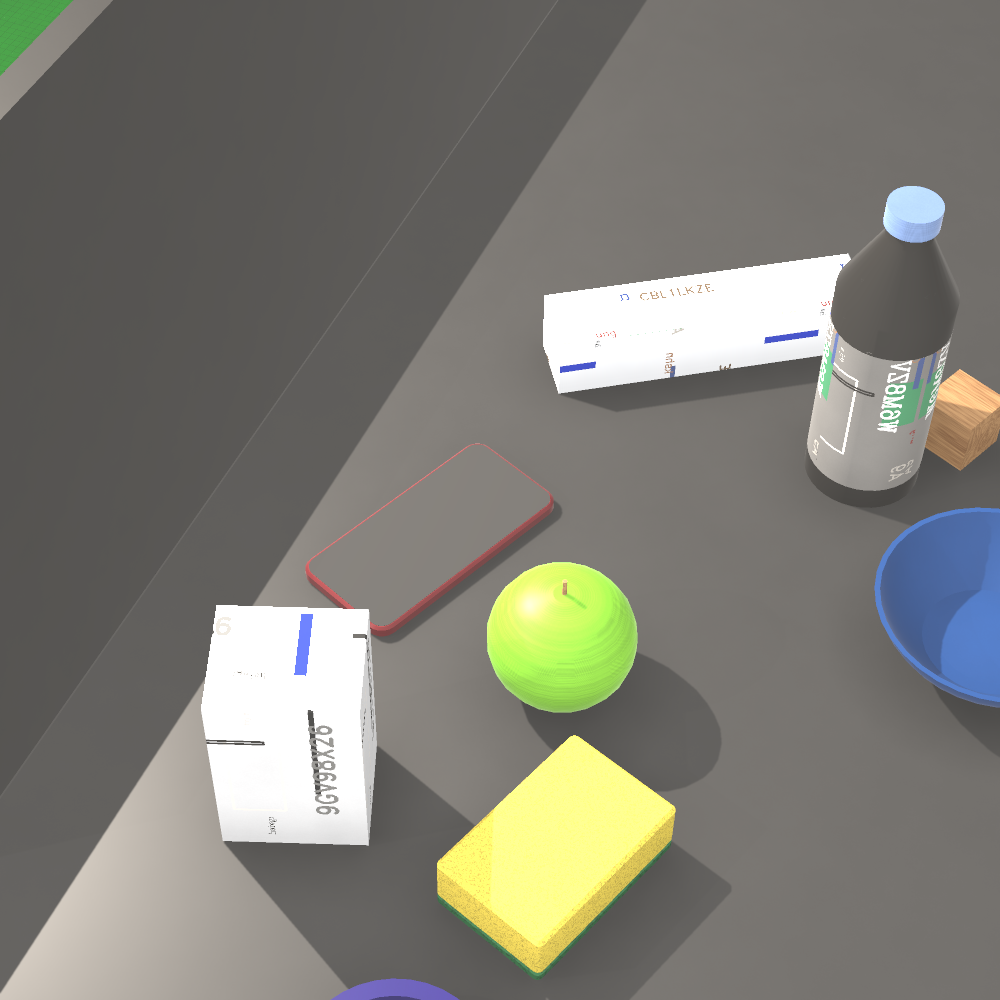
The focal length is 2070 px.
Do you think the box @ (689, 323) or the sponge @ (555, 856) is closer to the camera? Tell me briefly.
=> The sponge is the nearer one.
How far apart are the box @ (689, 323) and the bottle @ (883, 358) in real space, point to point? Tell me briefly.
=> I get 162 millimetres.
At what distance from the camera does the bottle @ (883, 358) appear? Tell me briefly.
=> Estimated at 1114 millimetres.
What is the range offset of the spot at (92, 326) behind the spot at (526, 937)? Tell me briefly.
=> I'd say 259 millimetres.
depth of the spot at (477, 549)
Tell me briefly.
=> The spot at (477, 549) sits about 1169 millimetres away.
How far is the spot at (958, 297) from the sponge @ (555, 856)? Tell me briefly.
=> My estimate is 375 millimetres.
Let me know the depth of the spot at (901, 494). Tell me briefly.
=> Estimated at 1205 millimetres.
